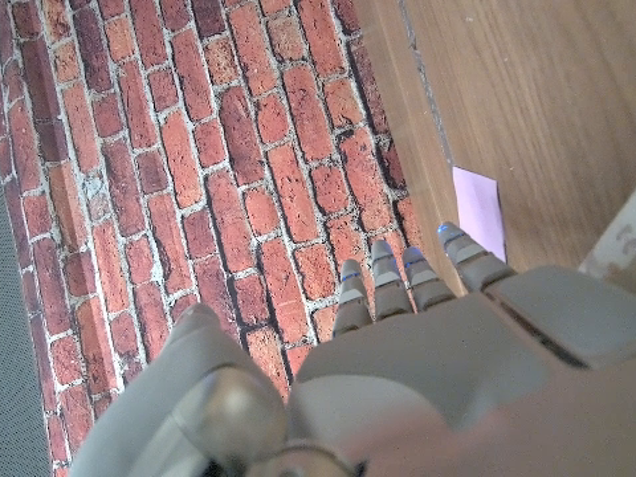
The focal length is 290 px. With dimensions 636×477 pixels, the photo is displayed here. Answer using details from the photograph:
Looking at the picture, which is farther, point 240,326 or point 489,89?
point 240,326

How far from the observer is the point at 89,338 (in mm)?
624

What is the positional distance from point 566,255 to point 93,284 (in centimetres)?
77.1

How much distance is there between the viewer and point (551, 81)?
117 millimetres

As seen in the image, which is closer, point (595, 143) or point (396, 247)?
point (595, 143)

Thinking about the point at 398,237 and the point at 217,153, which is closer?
the point at 398,237

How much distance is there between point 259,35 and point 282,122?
175 millimetres

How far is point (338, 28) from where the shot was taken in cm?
57.3

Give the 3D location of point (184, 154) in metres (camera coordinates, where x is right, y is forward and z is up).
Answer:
(-0.266, 0.615, 0.155)

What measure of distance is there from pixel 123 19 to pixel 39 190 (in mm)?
381

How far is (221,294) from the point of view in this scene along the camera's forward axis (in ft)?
1.885

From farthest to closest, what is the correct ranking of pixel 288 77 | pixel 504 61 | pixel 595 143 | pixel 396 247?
pixel 288 77 → pixel 396 247 → pixel 504 61 → pixel 595 143

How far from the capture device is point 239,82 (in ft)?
1.983

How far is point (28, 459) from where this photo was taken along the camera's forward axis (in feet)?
3.655

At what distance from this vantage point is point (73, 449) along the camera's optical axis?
601 millimetres

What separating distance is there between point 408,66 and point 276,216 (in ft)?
1.096

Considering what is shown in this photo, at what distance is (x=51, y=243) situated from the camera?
64.6cm

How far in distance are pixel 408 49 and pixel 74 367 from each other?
0.777 metres

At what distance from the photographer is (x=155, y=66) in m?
0.645

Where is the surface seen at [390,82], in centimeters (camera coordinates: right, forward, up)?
(10.6, 42.9, 20.8)

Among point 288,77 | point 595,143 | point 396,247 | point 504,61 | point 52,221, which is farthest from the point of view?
point 52,221

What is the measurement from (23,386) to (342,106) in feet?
4.916

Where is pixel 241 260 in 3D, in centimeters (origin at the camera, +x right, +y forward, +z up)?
(-14.4, 57.2, -3.9)
